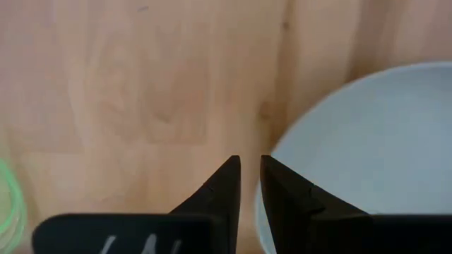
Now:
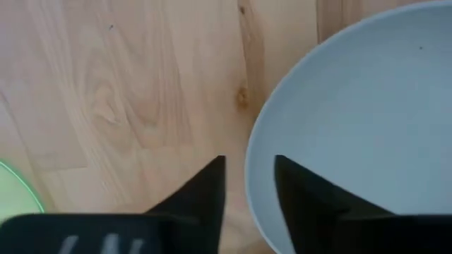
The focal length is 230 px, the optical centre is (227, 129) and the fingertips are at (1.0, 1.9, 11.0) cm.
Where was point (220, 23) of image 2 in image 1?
[261, 34]
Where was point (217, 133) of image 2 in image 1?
[232, 138]
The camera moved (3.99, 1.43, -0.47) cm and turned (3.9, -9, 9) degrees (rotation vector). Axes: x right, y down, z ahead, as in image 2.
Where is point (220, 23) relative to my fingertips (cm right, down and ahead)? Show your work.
In image 1: (261, 34)
Lens distortion: small
With the camera's turn undone = (261, 34) rotated by (-3.9, 9, -9) degrees = (283, 42)
Disparity in x = 283 - 220 = 63 px
Pixels from centre = 283 - 227 = 56 px
Depth = (focal length * move right - pixels from centre * move ahead) / disparity = (230 * 3.99 - 56 * (-0.47)) / 63 = (917.7 - (-26.32)) / 63 = 944.02 / 63 = 15.0 cm
Right of the camera = (x - centre x) * depth / focal length = (220 - 227) * 15.0 / 230 = -0.5 cm
Down from the camera = (y - centre y) * depth / focal length = (23 - 129) * 15.0 / 230 = -6.9 cm
Offset = (right, down, depth) - fingertips = (-0.5, -6.9, 15.0) - (1.0, 1.9, 11.0) = (-1.5, -8.8, 4.0) cm
Between the fingers? no
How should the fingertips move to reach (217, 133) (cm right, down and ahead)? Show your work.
In image 1: (232, 138)
Lens distortion: small
With the camera's turn undone = (232, 138) rotated by (-3.9, 9, -9) degrees = (271, 150)
Disparity in x = 271 - 217 = 54 px
Pixels from centre = 271 - 227 = 44 px
Depth = (focal length * move right - pixels from centre * move ahead) / disparity = (230 * 3.99 - 44 * (-0.47)) / 54 = (917.7 - (-20.68)) / 54 = 938.38 / 54 = 17.4 cm
Right of the camera = (x - centre x) * depth / focal length = (217 - 227) * 17.4 / 230 = -0.8 cm
Down from the camera = (y - centre y) * depth / focal length = (133 - 129) * 17.4 / 230 = 0.3 cm
Offset = (right, down, depth) - fingertips = (-0.8, 0.3, 17.4) - (1.0, 1.9, 11.0) = (-1.8, -1.6, 6.4) cm
Between the fingers? no
